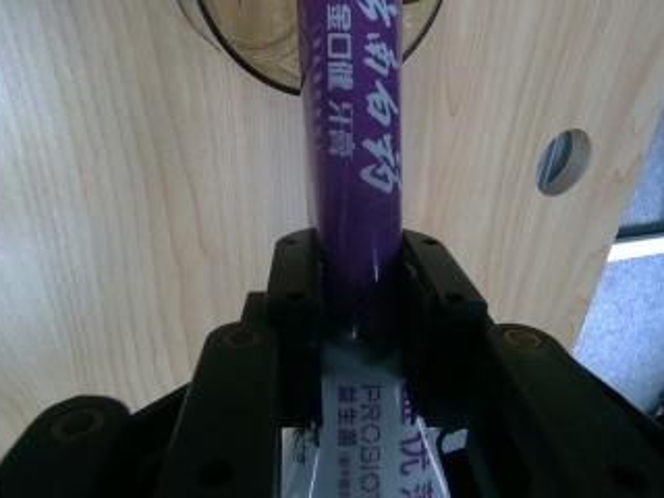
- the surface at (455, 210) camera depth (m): 0.315
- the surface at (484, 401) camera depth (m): 0.075
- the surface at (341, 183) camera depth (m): 0.086
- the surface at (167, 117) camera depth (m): 0.215
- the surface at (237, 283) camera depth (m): 0.274
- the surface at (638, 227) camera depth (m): 1.412
